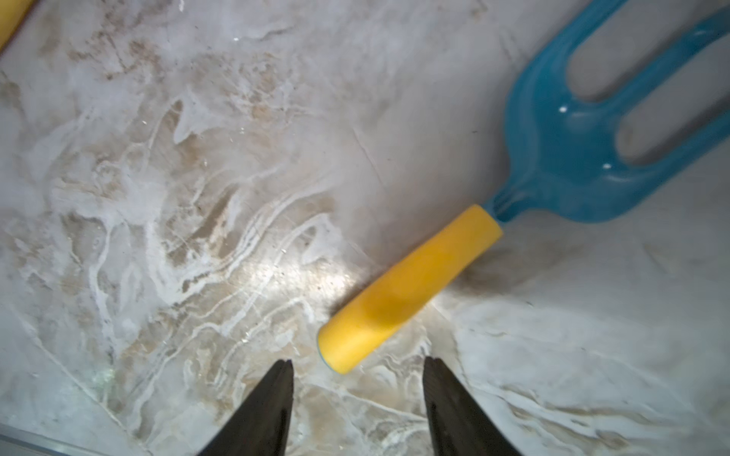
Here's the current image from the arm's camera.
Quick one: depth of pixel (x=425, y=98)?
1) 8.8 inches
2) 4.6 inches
2
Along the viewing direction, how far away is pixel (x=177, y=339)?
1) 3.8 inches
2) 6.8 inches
2
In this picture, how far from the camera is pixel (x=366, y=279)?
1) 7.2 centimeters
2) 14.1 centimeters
2
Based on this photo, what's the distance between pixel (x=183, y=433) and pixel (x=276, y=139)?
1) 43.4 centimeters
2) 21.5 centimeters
2
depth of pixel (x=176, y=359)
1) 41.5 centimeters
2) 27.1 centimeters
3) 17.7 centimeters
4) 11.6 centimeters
3
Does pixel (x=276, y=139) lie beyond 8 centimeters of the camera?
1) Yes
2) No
1
